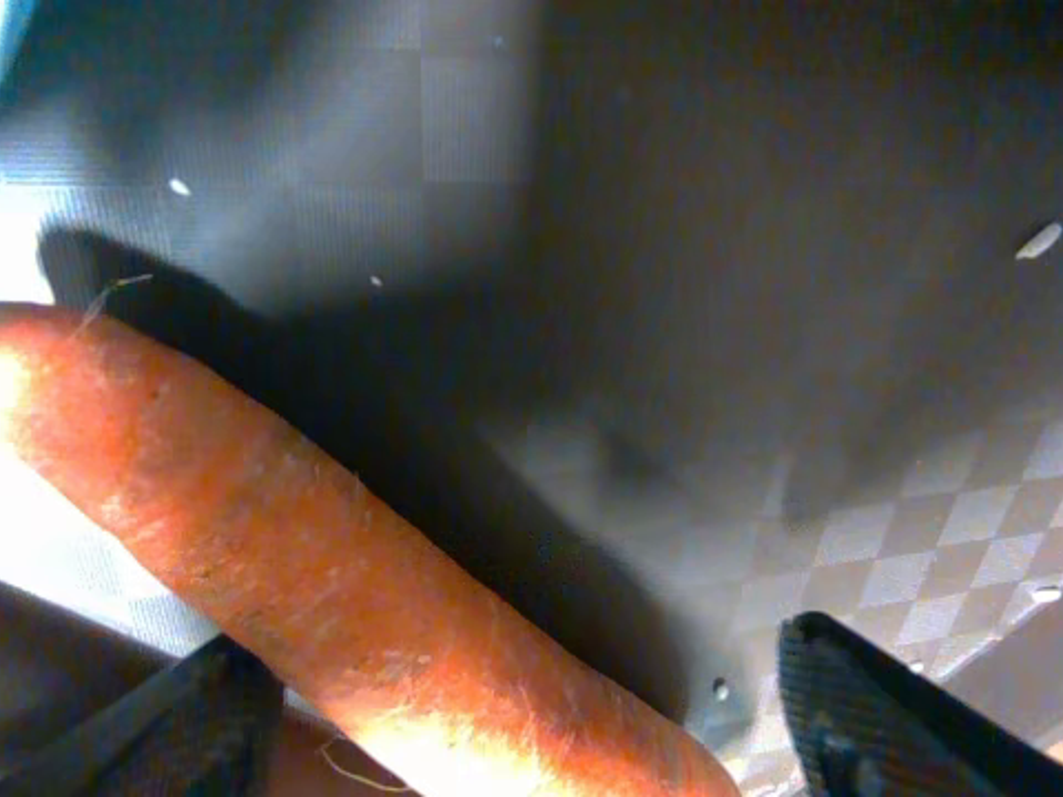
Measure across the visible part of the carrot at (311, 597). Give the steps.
Physical span ≈ 1.9 cm
Endpoints: (264, 658), (382, 506)
Span in the image = √((382 - 264)² + (658 - 506)²) = 192 px
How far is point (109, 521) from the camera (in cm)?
6.5
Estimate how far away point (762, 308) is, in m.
0.091
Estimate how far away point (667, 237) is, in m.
0.083
